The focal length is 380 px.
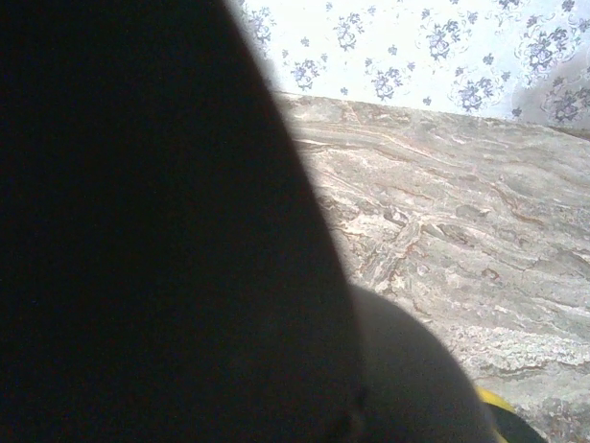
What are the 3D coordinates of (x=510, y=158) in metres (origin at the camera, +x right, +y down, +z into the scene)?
(0.264, -0.077, 0.456)

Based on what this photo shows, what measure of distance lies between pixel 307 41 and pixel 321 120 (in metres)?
0.10

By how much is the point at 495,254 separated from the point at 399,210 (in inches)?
4.02

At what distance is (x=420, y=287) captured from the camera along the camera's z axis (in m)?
0.34

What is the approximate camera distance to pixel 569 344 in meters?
0.30

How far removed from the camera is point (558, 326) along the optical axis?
1.029ft

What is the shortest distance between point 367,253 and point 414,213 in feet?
0.25

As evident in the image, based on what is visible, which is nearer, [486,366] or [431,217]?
[486,366]

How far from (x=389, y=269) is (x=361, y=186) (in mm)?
115

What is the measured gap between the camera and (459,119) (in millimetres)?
513

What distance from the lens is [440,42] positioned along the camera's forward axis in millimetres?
460

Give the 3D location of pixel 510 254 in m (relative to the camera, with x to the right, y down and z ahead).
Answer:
(0.210, 0.032, 0.363)

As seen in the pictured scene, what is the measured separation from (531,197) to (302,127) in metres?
0.29

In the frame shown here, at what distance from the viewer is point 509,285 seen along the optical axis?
341 millimetres

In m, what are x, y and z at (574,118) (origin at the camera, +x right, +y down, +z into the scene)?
(0.363, -0.134, 0.484)

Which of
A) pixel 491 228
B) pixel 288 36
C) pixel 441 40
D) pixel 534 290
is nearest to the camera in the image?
pixel 534 290

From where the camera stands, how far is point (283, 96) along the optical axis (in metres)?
0.56

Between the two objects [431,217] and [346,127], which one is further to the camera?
[346,127]

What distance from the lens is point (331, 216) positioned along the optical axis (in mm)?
401

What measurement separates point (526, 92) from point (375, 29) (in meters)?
0.21

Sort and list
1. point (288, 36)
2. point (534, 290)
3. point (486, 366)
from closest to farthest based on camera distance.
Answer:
point (486, 366) < point (534, 290) < point (288, 36)

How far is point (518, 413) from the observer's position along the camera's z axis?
0.27m

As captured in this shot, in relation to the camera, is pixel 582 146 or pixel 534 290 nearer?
pixel 534 290
